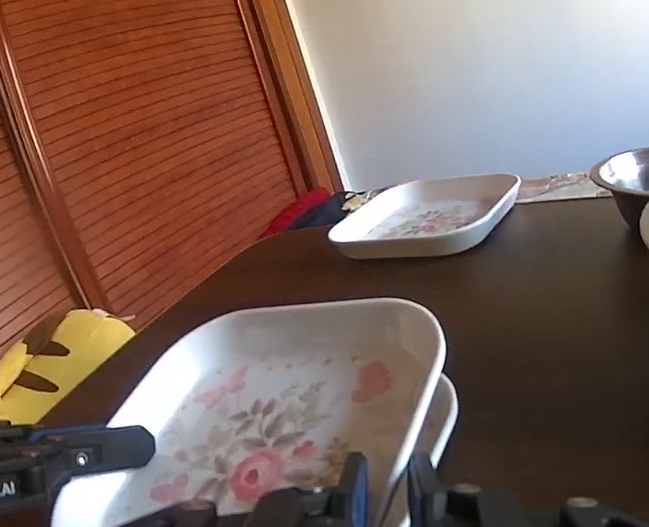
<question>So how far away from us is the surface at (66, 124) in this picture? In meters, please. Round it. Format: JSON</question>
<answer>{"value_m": 0.89}</answer>
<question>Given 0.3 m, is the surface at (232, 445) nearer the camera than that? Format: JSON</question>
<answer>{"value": true}</answer>
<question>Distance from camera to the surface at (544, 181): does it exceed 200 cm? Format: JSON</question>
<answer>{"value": false}</answer>
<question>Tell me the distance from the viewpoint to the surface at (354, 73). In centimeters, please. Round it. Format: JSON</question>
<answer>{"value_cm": 228}</answer>
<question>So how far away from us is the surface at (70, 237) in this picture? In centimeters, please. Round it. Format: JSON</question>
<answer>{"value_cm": 89}</answer>
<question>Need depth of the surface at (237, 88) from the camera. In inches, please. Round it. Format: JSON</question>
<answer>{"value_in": 50}</answer>
